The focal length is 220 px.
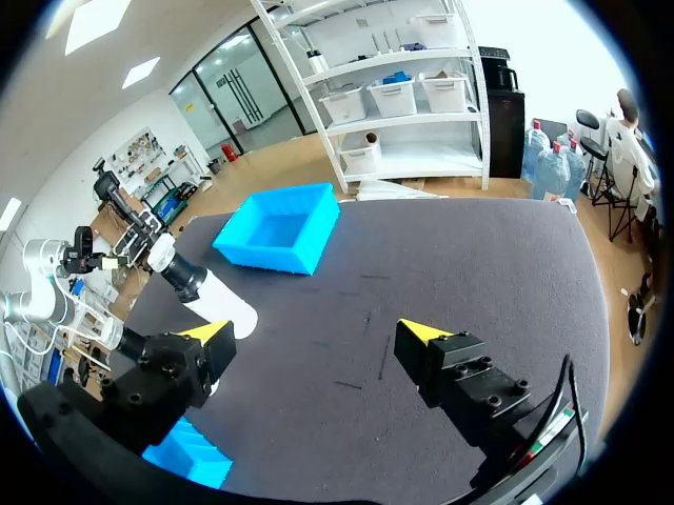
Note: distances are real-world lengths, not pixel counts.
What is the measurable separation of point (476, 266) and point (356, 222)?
0.231 meters

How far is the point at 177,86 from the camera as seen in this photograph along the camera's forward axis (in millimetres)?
3021

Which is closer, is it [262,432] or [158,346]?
[158,346]

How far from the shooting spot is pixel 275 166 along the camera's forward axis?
2.923 m

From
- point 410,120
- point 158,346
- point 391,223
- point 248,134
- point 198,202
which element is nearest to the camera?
point 158,346

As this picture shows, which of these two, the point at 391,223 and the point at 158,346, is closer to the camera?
the point at 158,346

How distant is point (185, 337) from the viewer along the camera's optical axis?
72mm

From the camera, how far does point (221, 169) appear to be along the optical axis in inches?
163.52

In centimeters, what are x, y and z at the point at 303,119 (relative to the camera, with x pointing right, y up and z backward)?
(-34.4, 208.2, -321.4)

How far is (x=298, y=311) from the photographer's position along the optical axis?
338 millimetres

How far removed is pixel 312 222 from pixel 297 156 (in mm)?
2805

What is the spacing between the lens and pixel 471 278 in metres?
0.259

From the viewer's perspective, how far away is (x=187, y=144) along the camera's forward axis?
3.881 meters

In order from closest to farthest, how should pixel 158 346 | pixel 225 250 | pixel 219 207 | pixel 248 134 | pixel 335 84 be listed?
pixel 158 346 < pixel 225 250 < pixel 335 84 < pixel 219 207 < pixel 248 134

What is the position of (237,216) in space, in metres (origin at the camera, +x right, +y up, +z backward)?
(-0.199, 0.069, -0.478)

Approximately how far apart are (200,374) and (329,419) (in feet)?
0.725

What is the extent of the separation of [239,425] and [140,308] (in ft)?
1.953

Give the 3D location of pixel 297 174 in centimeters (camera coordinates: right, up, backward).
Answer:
(-31.6, 83.7, -247.0)

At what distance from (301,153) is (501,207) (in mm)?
2945

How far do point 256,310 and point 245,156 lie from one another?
14.516ft

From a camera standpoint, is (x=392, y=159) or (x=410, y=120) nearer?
(x=410, y=120)

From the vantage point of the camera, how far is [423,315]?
0.845 feet

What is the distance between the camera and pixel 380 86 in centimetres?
98.4
